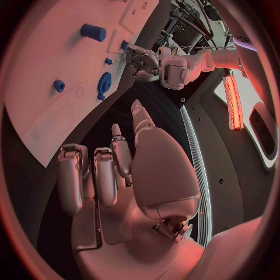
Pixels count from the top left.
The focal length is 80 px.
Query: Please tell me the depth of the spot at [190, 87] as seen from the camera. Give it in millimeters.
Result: The spot at [190, 87] is at a depth of 2259 millimeters.
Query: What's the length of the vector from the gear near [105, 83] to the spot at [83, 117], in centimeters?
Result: The gear near [105, 83] and the spot at [83, 117] are 11.1 centimeters apart.
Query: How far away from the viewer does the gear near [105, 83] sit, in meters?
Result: The gear near [105, 83] lies at roughly 0.209 meters from the camera.
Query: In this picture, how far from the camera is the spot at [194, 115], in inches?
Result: From the viewpoint of this photo, the spot at [194, 115] is 75.3 inches away.
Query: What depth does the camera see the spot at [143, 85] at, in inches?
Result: The range from the camera to the spot at [143, 85] is 66.7 inches.
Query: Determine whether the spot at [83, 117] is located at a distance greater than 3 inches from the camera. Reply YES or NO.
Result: YES.
